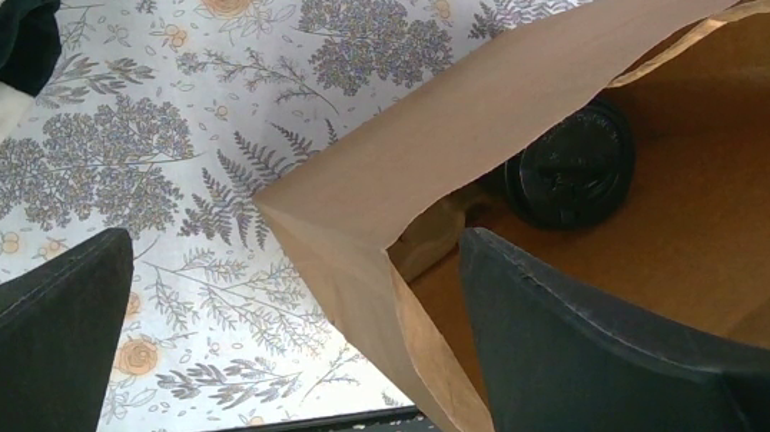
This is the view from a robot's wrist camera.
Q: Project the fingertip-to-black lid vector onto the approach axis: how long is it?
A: 0.146 metres
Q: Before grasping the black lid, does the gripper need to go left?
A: no
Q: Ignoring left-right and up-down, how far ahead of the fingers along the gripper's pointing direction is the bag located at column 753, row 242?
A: 0.060 metres
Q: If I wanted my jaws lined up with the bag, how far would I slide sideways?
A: 0.196 metres to the right
